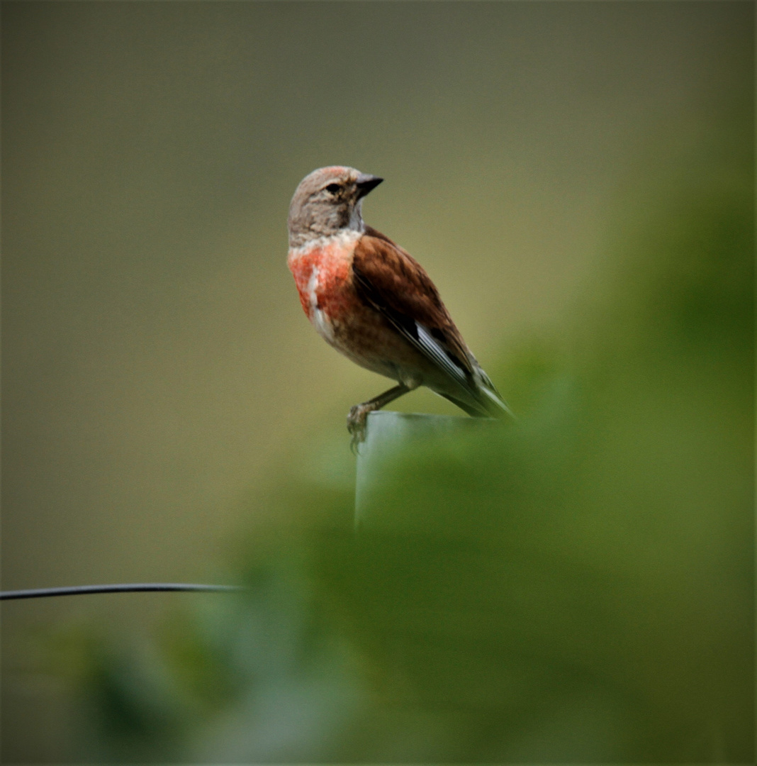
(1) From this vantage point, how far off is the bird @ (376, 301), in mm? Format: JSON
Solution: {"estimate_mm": 420}
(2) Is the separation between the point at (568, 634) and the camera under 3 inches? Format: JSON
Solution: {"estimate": false}
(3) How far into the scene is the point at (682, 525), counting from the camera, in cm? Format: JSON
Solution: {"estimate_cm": 17.4}
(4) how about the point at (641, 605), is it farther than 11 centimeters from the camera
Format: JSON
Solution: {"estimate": true}
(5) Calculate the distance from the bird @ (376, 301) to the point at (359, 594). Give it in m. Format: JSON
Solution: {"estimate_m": 0.252}
